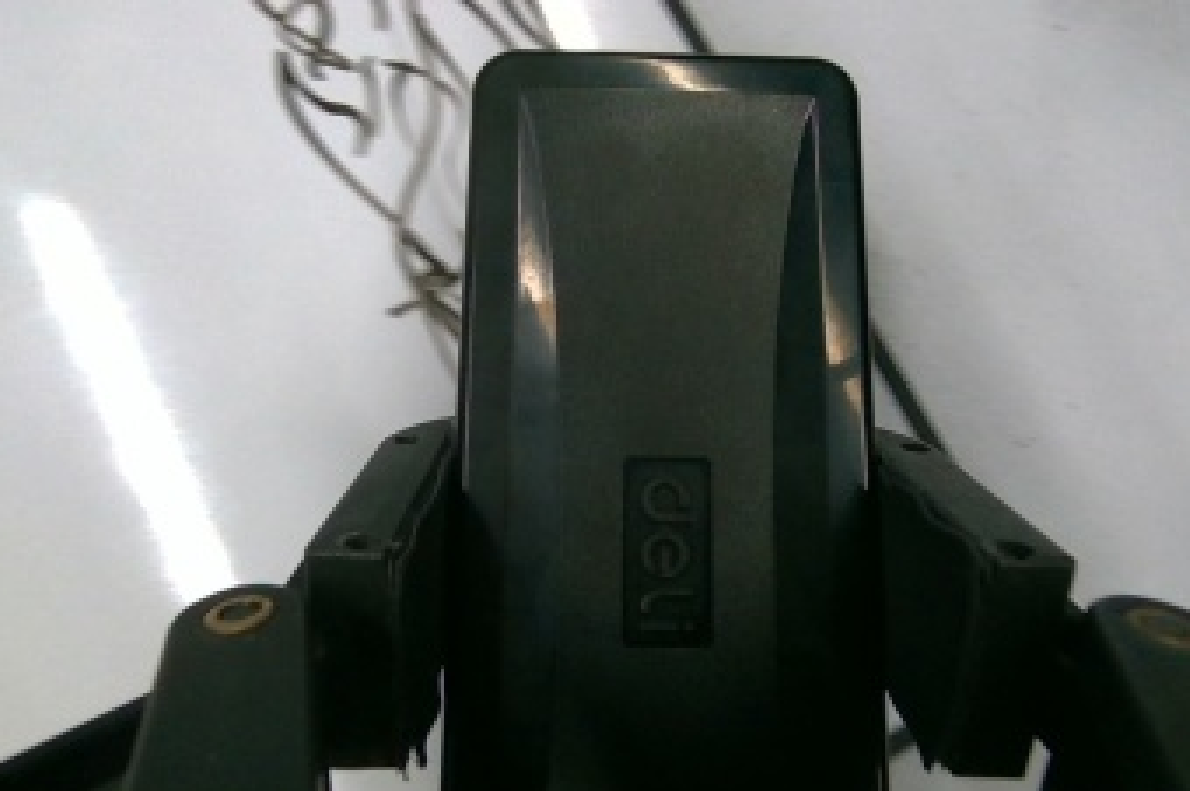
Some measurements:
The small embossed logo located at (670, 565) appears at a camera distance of 74 mm.
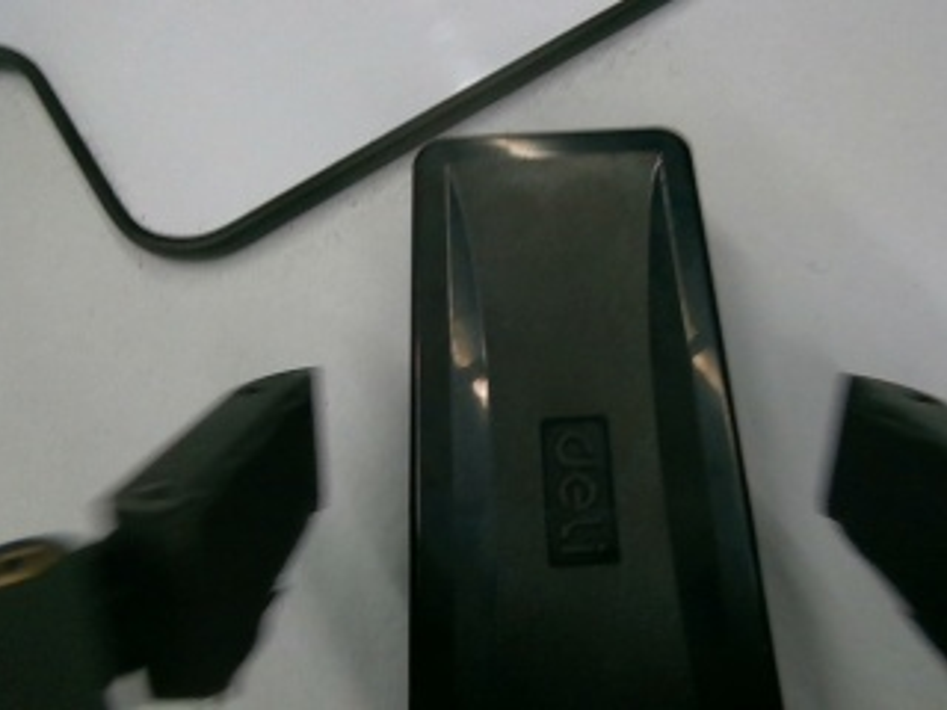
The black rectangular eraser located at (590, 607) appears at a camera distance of 86 mm.
